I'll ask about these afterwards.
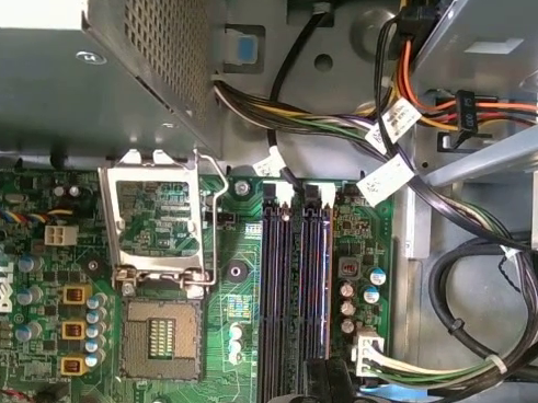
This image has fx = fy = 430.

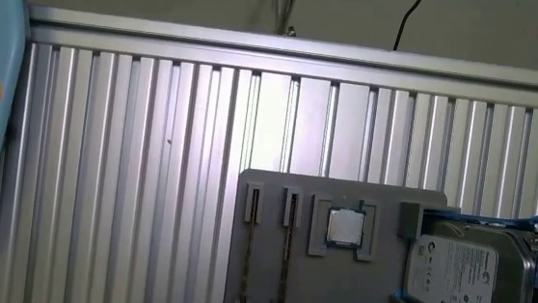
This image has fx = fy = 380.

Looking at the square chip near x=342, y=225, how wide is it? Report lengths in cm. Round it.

3cm

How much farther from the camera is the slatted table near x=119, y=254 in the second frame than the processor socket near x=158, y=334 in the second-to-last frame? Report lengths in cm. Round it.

15cm

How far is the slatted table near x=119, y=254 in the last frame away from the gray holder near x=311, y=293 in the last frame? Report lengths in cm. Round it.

19cm

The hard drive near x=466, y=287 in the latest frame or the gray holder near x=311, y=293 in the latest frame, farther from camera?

The gray holder

